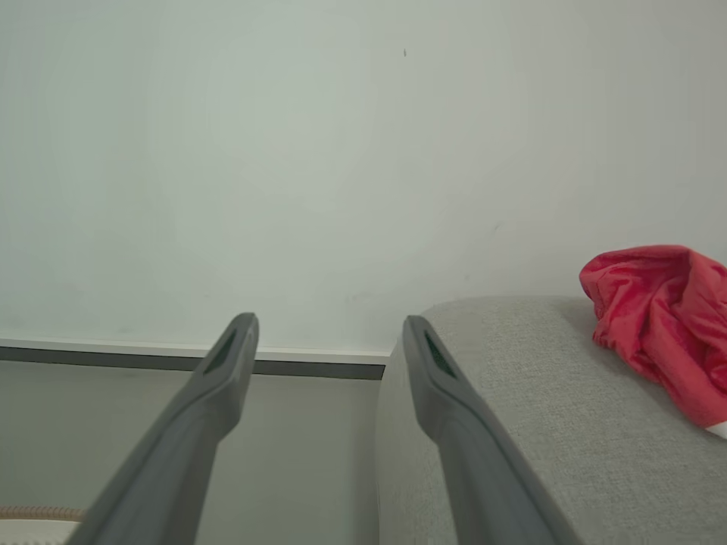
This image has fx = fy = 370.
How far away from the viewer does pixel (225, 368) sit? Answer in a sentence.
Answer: It's roughly 0.084 m from the lens.
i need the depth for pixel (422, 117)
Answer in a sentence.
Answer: The camera is 0.568 m from pixel (422, 117).
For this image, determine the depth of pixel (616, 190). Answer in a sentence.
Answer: It's 0.615 m away.
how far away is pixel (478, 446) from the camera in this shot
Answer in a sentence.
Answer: The camera is 0.068 m from pixel (478, 446).
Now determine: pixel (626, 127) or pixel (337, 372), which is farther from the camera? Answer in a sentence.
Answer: Pixel (337, 372) is the more distant one.
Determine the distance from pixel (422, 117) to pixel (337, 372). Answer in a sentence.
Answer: I'd say 0.506 m.
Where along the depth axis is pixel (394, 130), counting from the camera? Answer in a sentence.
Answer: It's 0.574 m away.
